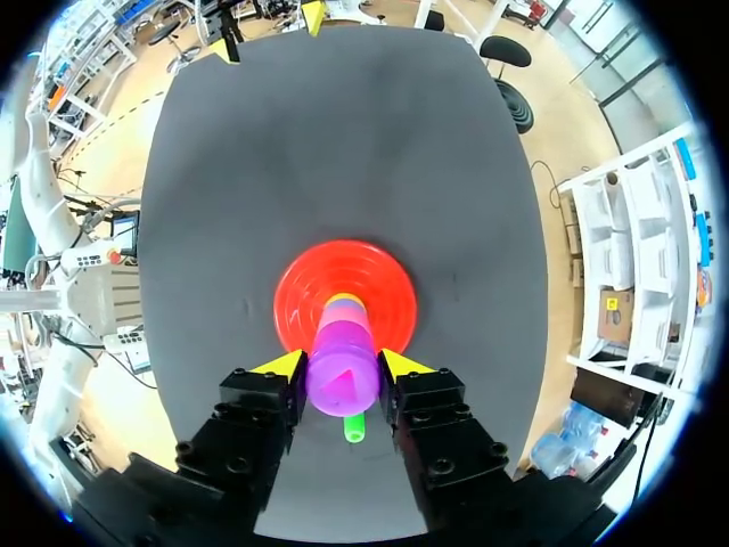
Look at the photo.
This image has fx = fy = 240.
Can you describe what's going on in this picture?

A black gripper with yellow tips is holding a purple and pink object above a dark grey table, with a red dish beneath it. Around the table is a bright workshop or lab with a pale floor, stools, shelving and a white robot arm off to the left.

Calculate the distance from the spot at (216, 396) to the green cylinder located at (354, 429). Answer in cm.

21.4

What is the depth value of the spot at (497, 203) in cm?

28.9

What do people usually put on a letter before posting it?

A postage stamp.

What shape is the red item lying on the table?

Round, like a disc or plate.

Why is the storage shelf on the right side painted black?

It isn't; that shelf is white.

